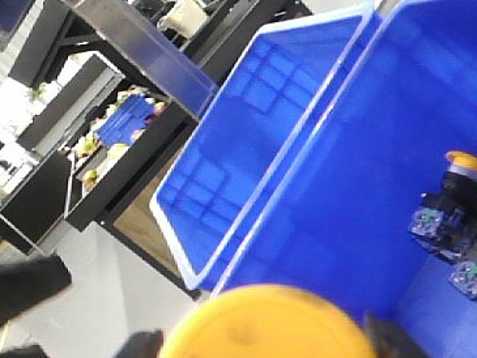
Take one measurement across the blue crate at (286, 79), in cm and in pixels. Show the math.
Physical size ≈ 31.7 cm
Opposite edges: (174, 255), (326, 15)
Size in pixels = sqrt((326 - 174)^2 + (255 - 15)^2) = 284 px
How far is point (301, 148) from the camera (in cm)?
59.8
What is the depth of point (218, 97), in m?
0.985
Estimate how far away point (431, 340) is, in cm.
53.6
